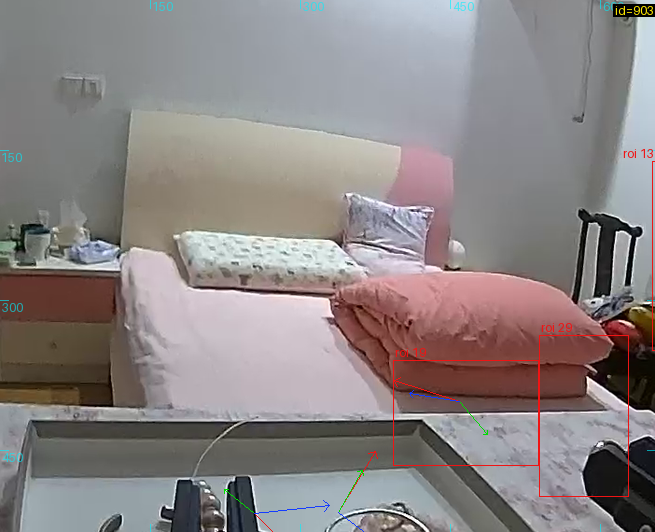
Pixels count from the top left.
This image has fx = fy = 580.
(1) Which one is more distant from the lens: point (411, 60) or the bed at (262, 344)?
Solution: point (411, 60)
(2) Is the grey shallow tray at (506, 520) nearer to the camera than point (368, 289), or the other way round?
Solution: grey shallow tray at (506, 520)
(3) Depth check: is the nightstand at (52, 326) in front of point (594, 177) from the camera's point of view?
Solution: Yes
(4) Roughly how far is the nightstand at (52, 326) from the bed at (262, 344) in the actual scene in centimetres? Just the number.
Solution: 88
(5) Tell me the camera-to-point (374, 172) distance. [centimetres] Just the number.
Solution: 254
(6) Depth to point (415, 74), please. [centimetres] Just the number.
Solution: 259
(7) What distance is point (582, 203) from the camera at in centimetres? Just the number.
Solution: 318
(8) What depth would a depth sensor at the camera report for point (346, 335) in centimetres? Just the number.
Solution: 169
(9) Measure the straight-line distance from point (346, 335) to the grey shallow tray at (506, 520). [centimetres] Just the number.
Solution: 133
